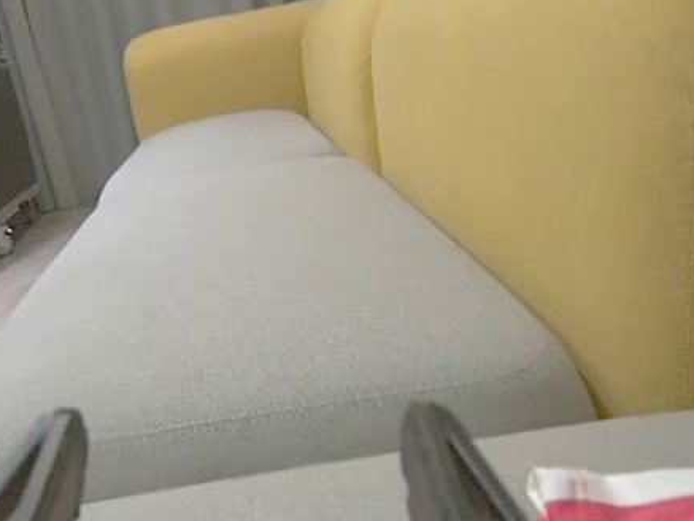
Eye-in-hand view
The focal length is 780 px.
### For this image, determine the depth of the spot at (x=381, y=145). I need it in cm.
156.8

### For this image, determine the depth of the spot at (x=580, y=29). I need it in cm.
64.3

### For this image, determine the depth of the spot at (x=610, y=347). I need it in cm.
63.2

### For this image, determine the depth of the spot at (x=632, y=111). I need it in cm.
57.6

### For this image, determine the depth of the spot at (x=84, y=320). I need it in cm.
73.0

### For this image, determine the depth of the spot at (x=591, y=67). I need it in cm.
62.8

